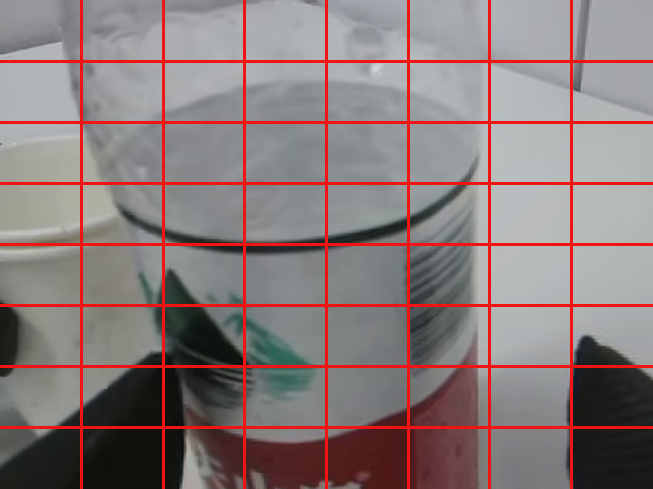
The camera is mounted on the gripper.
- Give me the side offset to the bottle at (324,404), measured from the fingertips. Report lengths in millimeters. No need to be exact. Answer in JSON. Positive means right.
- {"right_mm": -8}
